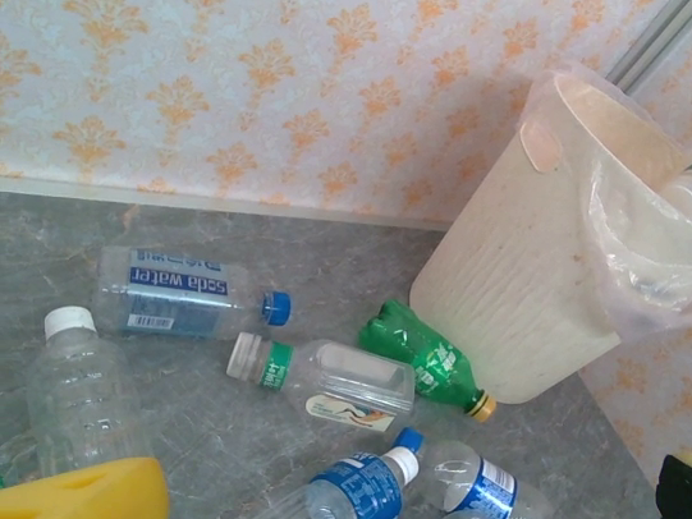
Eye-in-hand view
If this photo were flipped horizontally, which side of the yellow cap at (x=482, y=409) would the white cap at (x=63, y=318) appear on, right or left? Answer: Right.
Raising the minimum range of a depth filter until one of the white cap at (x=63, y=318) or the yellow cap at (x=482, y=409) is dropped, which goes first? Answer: The white cap.
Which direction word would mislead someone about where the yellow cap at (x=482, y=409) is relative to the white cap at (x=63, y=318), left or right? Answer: Left.
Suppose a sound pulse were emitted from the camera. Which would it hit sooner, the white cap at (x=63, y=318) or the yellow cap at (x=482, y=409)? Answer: The white cap.
